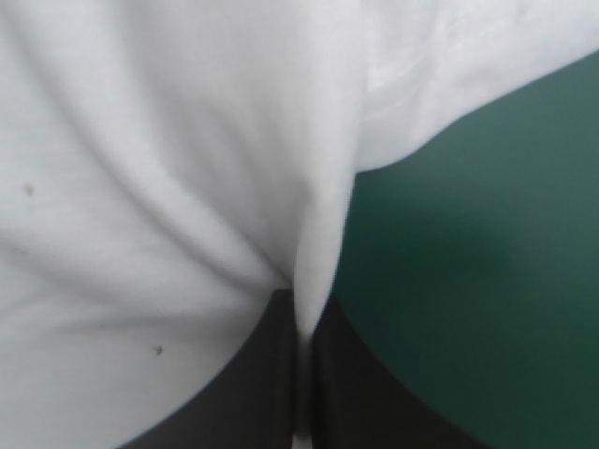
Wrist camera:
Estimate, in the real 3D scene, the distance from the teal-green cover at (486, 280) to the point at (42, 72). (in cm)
12.3 cm
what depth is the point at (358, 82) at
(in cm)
10.8 cm
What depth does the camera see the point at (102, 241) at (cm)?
12.2 cm
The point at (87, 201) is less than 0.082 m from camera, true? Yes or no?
No
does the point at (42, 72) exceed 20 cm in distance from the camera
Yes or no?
No
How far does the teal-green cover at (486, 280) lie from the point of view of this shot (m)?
0.122 m
